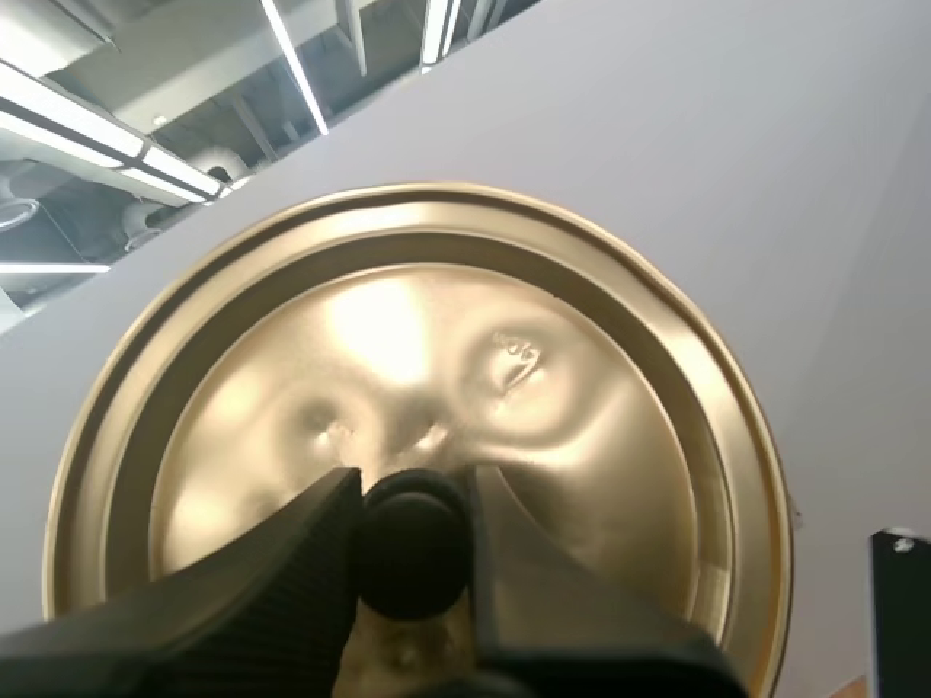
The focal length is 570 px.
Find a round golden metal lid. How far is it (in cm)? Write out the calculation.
Position in the image: (451, 327)
Opposite edges: (98, 382), (776, 458)
Span in the image = sqrt((776 - 98)^2 + (458 - 382)^2) = 682 px
Real span ≈ 16.3 cm
Distance = focal length * real span / span in the image = 570 * 16.3 / 682 = 13.6 cm
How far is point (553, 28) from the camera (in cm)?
49.4
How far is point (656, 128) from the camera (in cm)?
51.5
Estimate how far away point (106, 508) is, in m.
0.14
